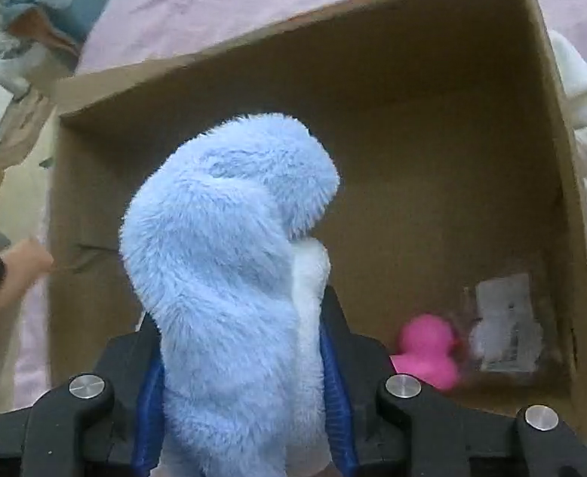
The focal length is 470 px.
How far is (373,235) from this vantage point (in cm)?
27.0

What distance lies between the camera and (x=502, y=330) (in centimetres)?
22.0

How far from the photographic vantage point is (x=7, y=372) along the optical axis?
126.1 centimetres

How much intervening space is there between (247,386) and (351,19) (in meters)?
0.158

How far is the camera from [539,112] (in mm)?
220

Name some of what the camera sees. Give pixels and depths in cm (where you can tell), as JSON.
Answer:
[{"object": "open cardboard box", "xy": [563, 143], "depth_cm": 14.1}, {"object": "fluffy light-blue plush toy", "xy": [228, 294], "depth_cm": 9.1}, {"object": "pink rubber duck", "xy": [428, 351], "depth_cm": 22.1}, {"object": "small clear packet", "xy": [504, 324]}]

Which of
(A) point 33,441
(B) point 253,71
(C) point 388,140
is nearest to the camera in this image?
(A) point 33,441

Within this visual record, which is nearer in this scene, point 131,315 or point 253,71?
point 253,71

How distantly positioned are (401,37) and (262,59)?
0.226ft

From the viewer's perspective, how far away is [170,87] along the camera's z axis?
0.776ft

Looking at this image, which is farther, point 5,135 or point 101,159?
point 5,135

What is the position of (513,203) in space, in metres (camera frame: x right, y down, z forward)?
(0.120, -0.016, 0.233)

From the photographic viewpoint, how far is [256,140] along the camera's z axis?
0.330 feet

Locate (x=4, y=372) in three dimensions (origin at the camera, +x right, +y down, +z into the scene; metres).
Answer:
(-0.924, 0.471, 1.269)

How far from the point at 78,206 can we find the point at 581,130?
1.020 feet

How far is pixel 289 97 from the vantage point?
0.849 feet

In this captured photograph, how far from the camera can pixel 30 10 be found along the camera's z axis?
1.562 feet

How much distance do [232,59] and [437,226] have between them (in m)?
0.142
